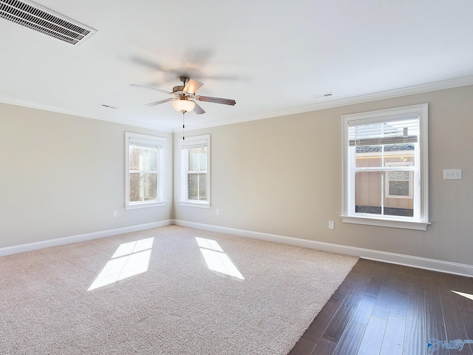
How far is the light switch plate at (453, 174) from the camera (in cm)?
319.3
